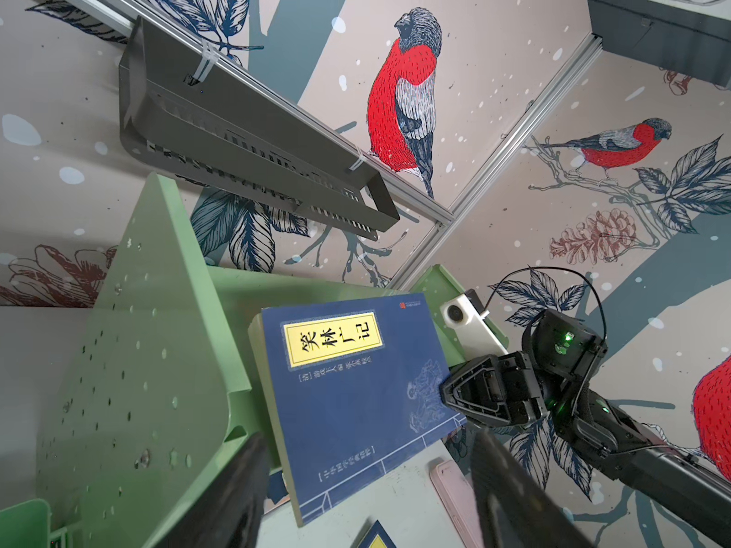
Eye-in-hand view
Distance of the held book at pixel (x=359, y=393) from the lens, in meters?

Maybe 0.253 m.

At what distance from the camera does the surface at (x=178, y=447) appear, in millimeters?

Estimated at 160 mm.

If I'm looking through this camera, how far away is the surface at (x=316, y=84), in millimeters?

Maybe 493 mm.

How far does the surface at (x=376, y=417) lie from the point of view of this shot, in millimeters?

Its depth is about 255 mm.

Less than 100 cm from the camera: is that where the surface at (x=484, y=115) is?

yes

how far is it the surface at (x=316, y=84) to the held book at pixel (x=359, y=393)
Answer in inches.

roughly 17.8 in

